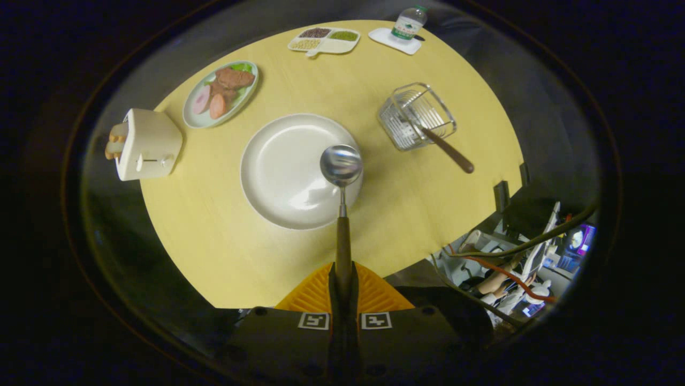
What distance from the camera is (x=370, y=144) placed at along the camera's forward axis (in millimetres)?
290

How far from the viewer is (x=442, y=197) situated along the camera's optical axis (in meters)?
0.31

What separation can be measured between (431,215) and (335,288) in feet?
0.90

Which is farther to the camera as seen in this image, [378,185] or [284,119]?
[378,185]

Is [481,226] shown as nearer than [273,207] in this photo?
No

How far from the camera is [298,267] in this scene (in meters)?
0.31

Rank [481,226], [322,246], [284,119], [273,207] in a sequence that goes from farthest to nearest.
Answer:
[481,226] → [322,246] → [273,207] → [284,119]

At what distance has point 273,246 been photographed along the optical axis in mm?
303

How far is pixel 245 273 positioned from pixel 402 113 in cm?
44.8

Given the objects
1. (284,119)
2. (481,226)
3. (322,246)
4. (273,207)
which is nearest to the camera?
(284,119)

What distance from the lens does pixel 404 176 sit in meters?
0.30

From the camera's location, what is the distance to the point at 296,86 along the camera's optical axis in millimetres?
263

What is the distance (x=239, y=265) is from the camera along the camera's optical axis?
0.997ft

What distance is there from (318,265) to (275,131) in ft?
0.95

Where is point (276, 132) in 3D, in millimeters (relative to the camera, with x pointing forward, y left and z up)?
(259, 117, 130)

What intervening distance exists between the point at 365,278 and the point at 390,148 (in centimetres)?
25.7

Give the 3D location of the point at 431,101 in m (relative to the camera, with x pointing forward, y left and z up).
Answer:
(0.285, -0.182, 0.241)

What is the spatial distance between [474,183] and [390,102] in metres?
0.27

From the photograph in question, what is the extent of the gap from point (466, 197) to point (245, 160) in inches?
17.26

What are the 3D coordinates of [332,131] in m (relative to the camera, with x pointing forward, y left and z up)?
(0.265, 0.023, 0.129)

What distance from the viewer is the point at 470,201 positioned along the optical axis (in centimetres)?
31.9

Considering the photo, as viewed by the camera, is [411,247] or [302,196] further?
[411,247]

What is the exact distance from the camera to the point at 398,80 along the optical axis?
0.28 metres
